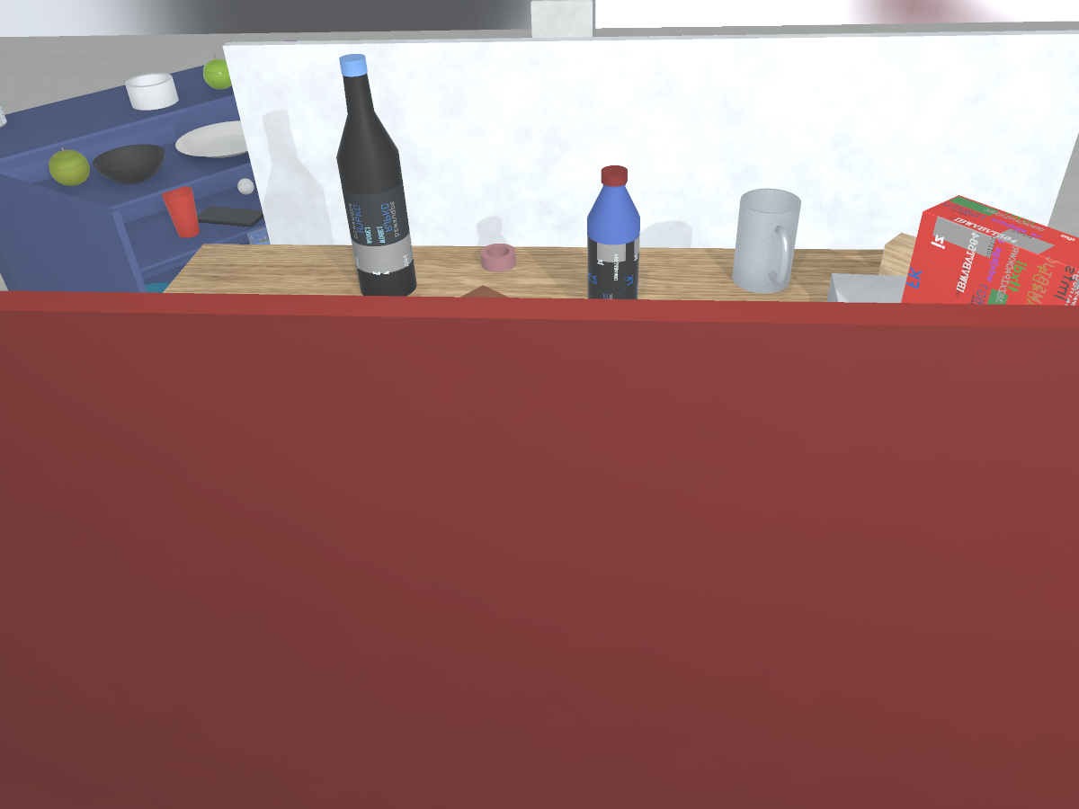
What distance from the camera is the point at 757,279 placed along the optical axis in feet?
3.768

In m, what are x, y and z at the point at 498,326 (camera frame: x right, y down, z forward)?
(-0.020, -0.038, 0.438)

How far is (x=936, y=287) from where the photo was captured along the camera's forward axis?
90.3cm

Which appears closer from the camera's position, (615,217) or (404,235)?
(615,217)

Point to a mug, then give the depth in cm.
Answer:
(765, 240), 111.4 cm

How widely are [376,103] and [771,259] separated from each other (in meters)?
0.704

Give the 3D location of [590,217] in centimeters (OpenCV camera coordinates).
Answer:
(5.9, -21.7, 104.0)

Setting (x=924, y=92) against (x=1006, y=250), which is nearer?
(x=1006, y=250)

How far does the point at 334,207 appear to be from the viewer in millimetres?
1557

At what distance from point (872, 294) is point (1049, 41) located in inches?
22.37

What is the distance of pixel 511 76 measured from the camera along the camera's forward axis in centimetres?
139.4

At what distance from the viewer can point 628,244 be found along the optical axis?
103.9 cm

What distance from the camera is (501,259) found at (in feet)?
4.002

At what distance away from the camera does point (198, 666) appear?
2.082 feet

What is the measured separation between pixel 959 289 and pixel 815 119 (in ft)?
1.990

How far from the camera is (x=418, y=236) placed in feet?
5.175

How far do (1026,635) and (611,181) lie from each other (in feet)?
2.117

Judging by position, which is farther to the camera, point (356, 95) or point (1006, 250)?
point (356, 95)
